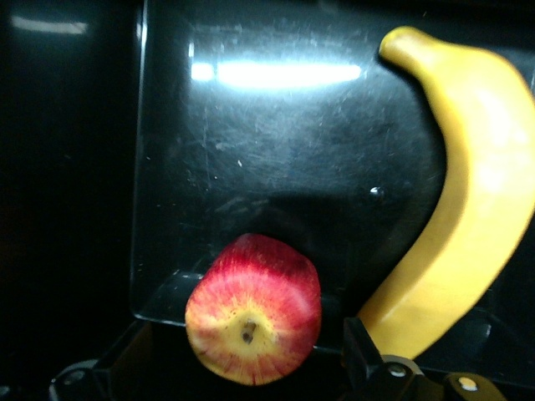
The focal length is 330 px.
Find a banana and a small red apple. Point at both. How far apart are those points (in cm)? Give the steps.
Banana: pixel (468, 210), depth ≈ 15.6 cm
Small red apple: pixel (252, 321), depth ≈ 14.7 cm
Offset across the image ≈ 11.6 cm
Depth offset = 15.6 − 14.7 = 0.9 cm
Total distance = √(offset across the image² + depth offset²) = √(11.6² + 0.9²) = 11.6 cm
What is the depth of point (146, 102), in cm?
19.5
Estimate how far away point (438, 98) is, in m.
0.162
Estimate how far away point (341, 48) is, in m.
0.179
